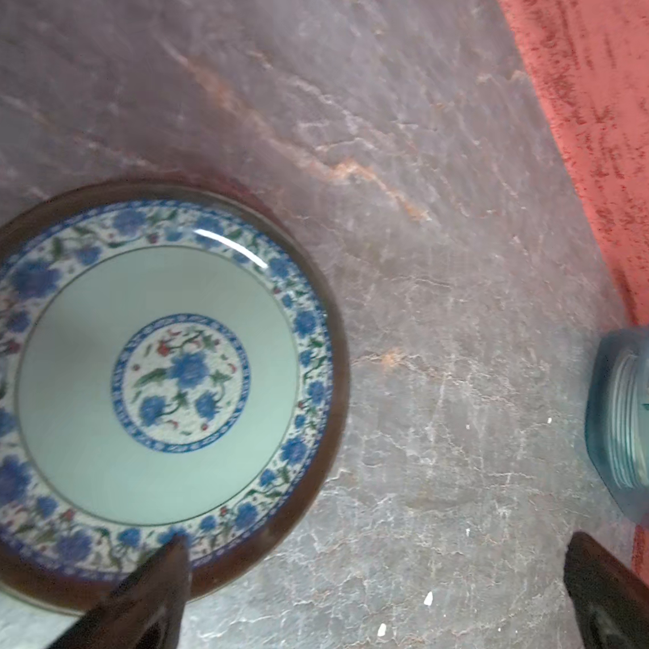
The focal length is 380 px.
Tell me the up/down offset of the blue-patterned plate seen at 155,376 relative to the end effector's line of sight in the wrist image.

0.4 cm up

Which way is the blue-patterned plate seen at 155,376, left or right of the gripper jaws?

left

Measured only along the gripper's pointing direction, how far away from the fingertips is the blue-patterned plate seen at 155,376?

7.3 cm

